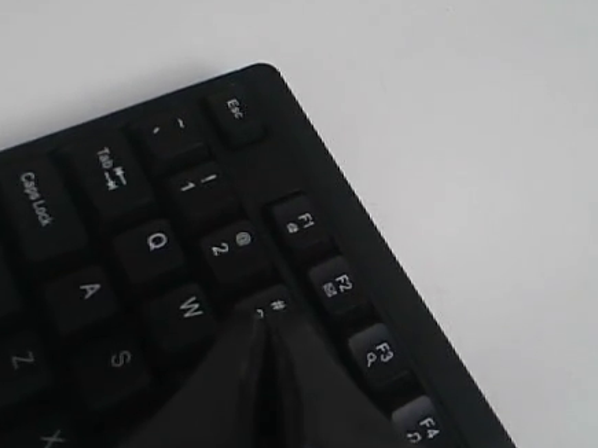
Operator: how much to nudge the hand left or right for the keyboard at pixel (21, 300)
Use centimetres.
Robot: From here, 5.5 cm left.
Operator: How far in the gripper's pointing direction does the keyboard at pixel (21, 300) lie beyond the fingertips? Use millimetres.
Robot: About 39 mm along the axis.
